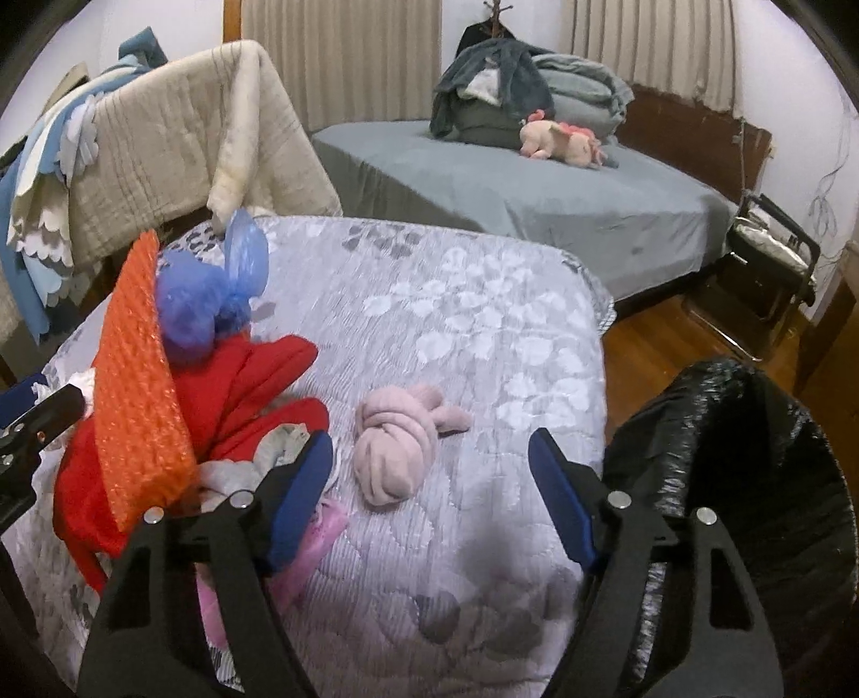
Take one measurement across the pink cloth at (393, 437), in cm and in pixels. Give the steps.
Physical span ≈ 4.4 cm
Edge pixels: (358, 407), (428, 466)
Apparent span = √((428 − 358)² + (466 − 407)²) = 92 px
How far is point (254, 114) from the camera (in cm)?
31.7
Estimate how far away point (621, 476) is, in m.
0.137
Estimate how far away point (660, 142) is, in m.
1.489
